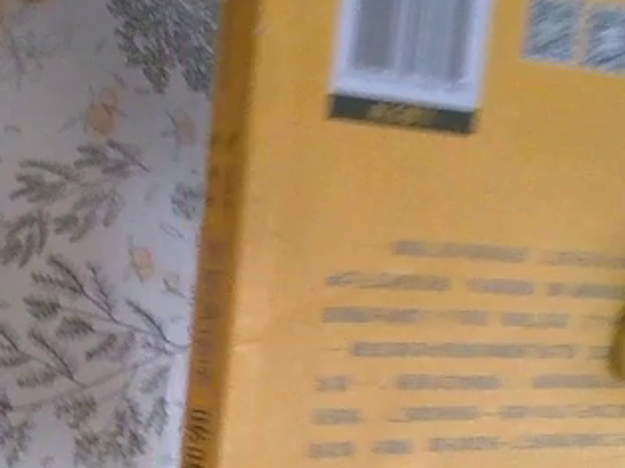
- i need the depth for the point at x=58, y=24
- Its depth is about 0.309 m.
- distance camera the point at x=367, y=241
- That's 0.158 m.
- Tell me how far into the scene the point at x=200, y=44 sits, measured from the camera.
- It's about 0.372 m away.
- Give me the direct distance from the point at x=58, y=24 to the point at x=200, y=44.
- Straight line: 0.081 m.
- What distance separates the point at x=554, y=36 from the camera?
- Its depth is about 0.172 m.
- depth of the point at x=522, y=357
- It's about 0.180 m away.
